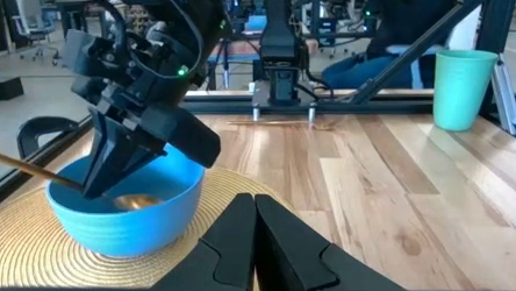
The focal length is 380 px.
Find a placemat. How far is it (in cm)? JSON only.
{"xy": [19, 254], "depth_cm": 38.5}
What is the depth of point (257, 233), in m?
0.09
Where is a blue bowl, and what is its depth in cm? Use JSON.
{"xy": [120, 233], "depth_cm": 33.1}
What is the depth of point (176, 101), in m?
0.35
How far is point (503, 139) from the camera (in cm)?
63.2
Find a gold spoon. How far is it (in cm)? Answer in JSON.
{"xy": [130, 199], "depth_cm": 43.8}
